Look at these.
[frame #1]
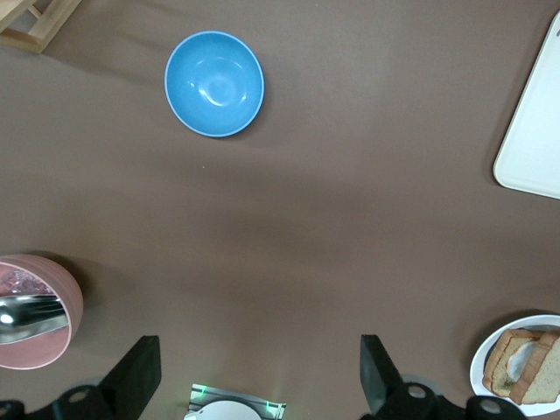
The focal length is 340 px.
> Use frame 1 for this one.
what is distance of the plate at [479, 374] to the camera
About 61.6 cm.
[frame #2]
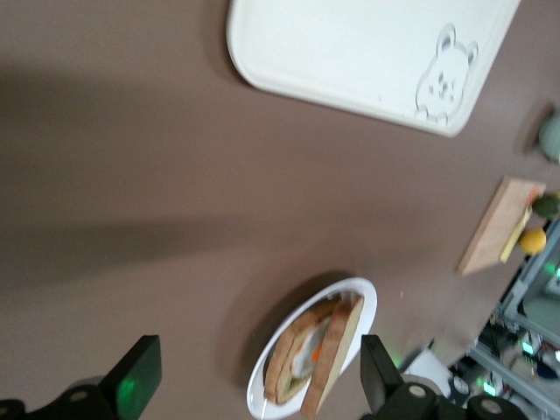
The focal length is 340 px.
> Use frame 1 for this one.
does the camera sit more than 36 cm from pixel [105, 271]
yep
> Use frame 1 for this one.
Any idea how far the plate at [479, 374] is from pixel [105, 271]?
Looks like 70.2 cm.
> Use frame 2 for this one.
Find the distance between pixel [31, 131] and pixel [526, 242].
Best guess: 121.2 cm.
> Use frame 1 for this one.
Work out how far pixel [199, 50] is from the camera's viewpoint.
About 45.4 cm from the camera.
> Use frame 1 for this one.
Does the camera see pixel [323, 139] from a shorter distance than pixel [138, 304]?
yep
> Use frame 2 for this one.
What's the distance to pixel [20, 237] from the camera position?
Pixel [20, 237] sits about 19.7 cm away.
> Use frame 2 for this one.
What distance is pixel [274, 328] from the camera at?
I'd say 40.9 cm.
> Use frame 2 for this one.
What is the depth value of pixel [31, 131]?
17.8 cm, roughly.
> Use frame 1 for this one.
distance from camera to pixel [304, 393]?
66.8 cm from the camera.
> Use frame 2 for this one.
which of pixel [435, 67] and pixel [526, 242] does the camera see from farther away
Pixel [526, 242], I'd say.
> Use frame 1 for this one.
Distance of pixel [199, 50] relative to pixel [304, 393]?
Looks like 63.4 cm.
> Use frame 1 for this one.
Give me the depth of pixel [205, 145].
That's 52.6 cm.
